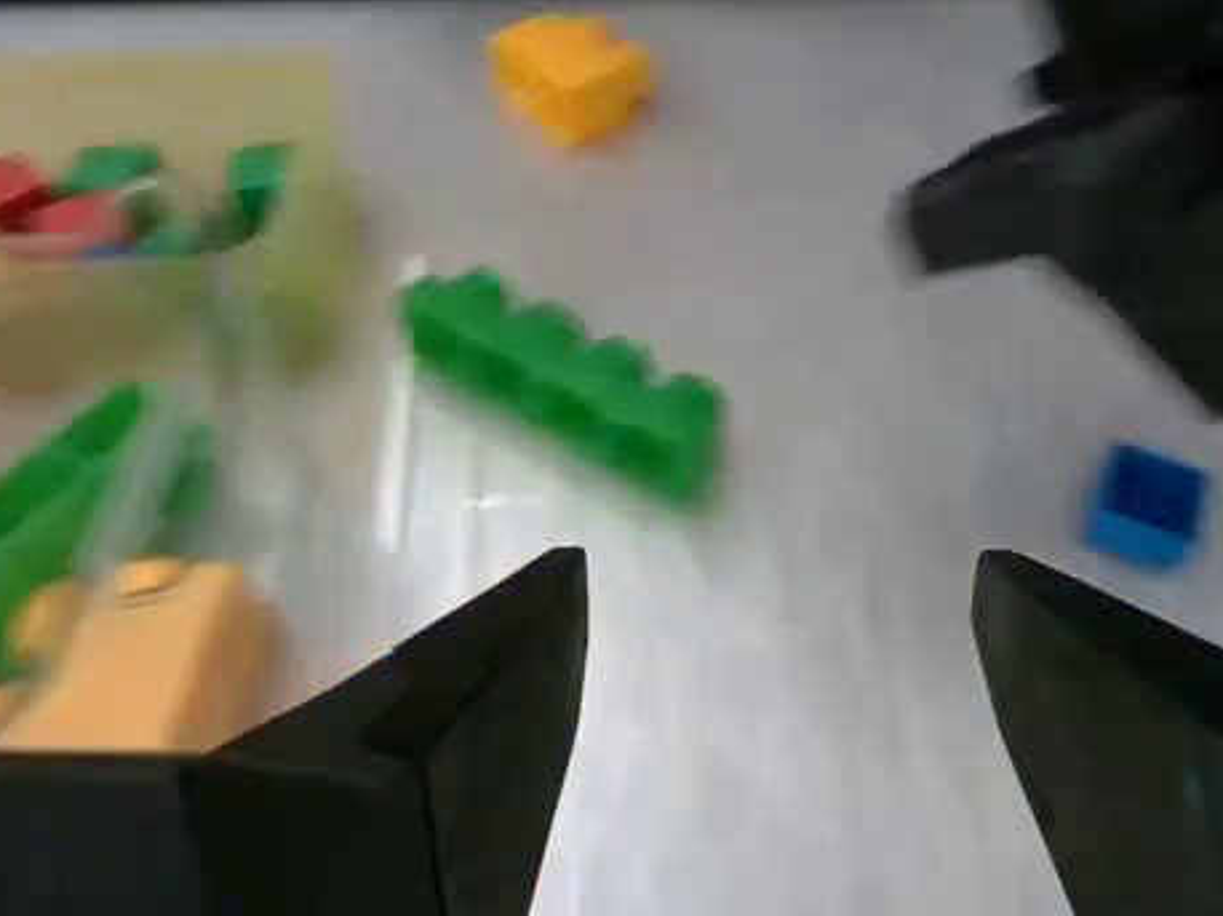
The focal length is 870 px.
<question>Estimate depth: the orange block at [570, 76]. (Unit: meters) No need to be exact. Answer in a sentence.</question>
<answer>The orange block at [570, 76] appears at a camera distance of 0.40m.</answer>
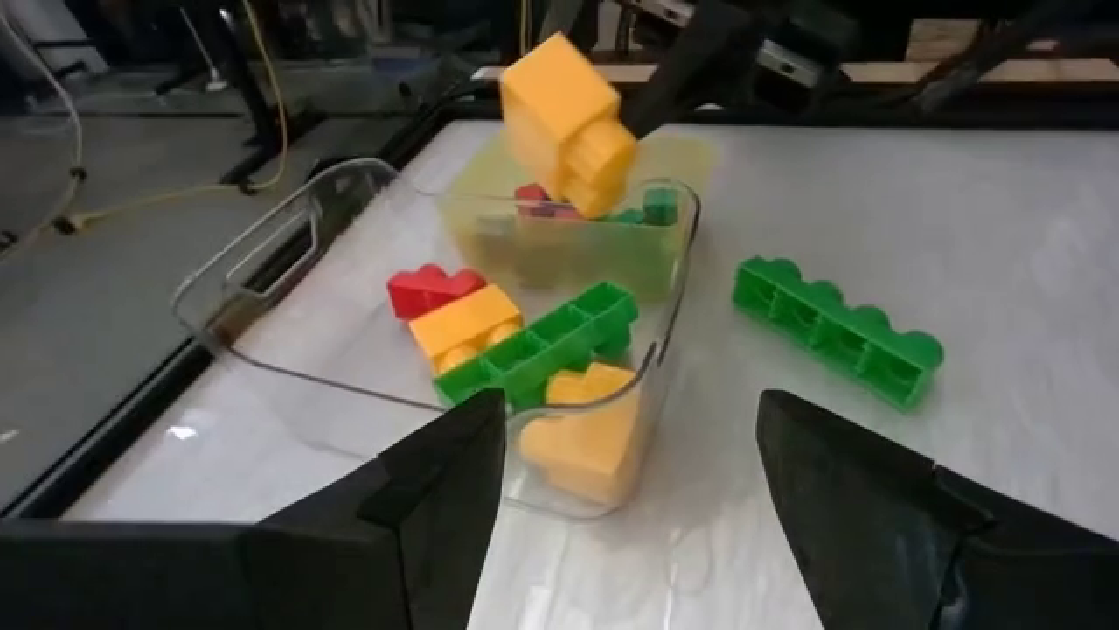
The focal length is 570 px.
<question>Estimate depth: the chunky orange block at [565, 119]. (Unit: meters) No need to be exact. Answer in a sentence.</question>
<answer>The chunky orange block at [565, 119] appears at a camera distance of 0.24m.</answer>
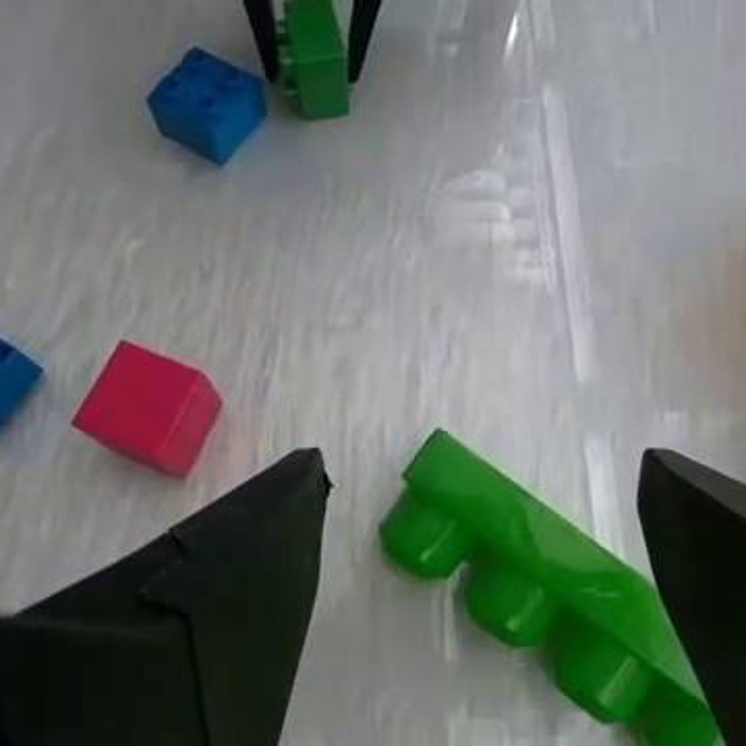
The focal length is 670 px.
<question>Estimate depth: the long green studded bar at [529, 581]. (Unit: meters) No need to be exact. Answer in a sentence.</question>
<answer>The long green studded bar at [529, 581] appears at a camera distance of 0.19m.</answer>
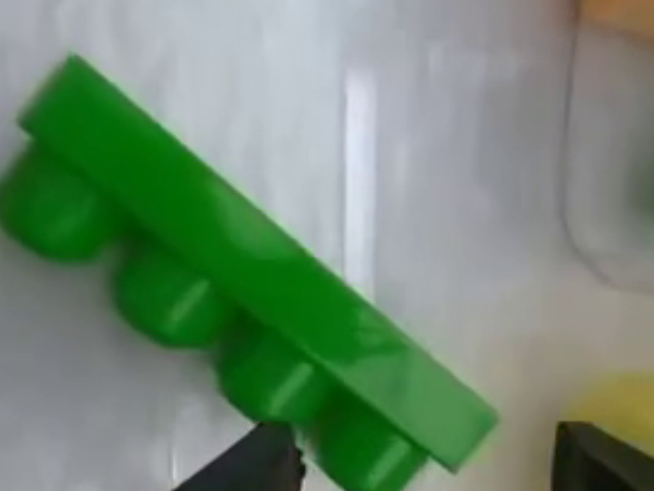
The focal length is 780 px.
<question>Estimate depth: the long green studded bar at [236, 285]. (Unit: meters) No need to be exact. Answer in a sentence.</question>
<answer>The long green studded bar at [236, 285] appears at a camera distance of 0.17m.</answer>
